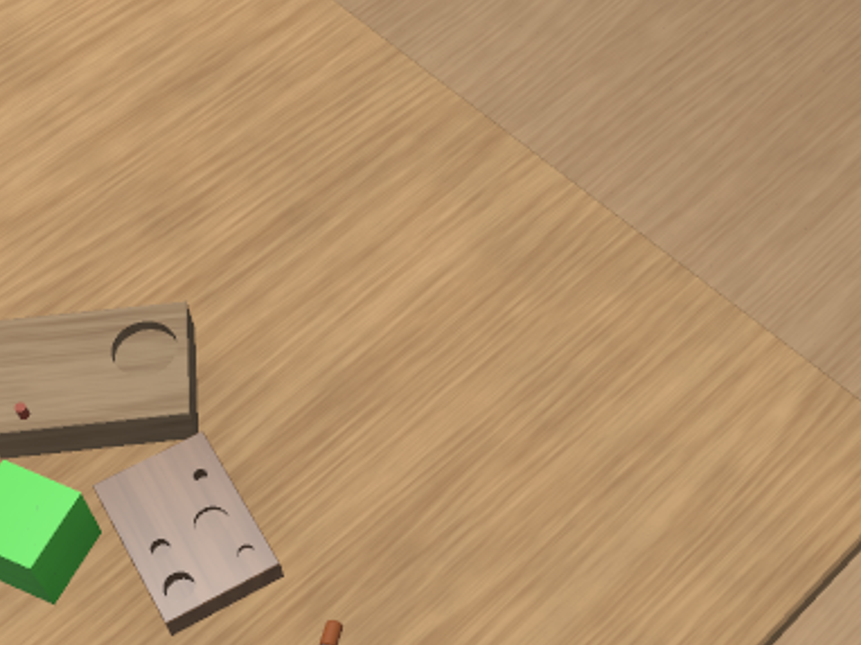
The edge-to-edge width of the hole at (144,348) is 3.3 cm.
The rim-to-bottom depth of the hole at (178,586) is 0.8 cm.
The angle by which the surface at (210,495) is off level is 1 deg.
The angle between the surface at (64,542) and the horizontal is 89 deg.
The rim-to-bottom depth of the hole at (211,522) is 0.4 cm.
